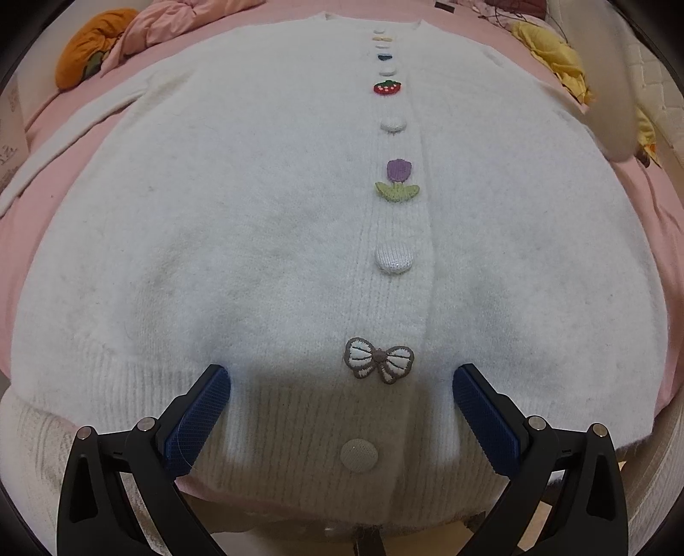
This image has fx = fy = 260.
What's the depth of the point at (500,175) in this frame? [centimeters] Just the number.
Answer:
13.8
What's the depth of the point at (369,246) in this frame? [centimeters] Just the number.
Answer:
12.0
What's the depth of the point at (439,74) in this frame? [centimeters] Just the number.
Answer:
18.6
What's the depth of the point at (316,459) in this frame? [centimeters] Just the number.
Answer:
9.1
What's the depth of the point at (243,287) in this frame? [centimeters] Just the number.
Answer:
11.8
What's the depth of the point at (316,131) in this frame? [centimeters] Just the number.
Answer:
15.1
